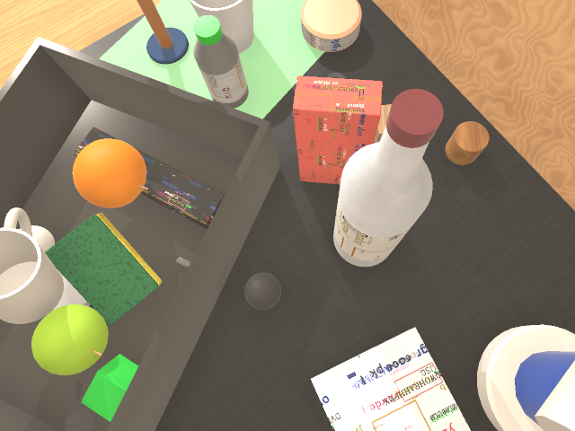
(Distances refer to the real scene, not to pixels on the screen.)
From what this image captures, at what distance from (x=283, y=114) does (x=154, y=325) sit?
0.321m

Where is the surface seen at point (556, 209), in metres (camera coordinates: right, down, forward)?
(0.337, -0.007, 0.524)

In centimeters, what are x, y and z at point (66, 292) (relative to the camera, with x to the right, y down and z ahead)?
(-25.5, 8.9, 49.7)

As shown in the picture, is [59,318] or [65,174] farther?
[65,174]

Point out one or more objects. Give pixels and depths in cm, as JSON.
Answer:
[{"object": "sponge", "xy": [103, 268], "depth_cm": 46.8}, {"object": "can", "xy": [331, 23], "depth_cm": 58.4}, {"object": "cylinder", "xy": [466, 143], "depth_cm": 51.4}, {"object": "box", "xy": [333, 123], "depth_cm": 40.3}]

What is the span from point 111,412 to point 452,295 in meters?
0.399

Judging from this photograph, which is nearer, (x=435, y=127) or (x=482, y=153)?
(x=435, y=127)

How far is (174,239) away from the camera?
0.543m

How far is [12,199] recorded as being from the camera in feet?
1.800

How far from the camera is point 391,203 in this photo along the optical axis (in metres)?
0.320

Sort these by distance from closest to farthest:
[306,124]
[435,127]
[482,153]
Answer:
[435,127] → [306,124] → [482,153]

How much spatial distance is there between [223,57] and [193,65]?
0.137m

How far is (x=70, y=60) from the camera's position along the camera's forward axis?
1.660 ft

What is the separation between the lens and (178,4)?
656 millimetres

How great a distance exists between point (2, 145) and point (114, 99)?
0.465ft

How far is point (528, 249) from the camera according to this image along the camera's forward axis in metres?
0.512

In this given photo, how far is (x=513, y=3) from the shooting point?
2.058 feet

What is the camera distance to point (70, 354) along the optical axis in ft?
1.379
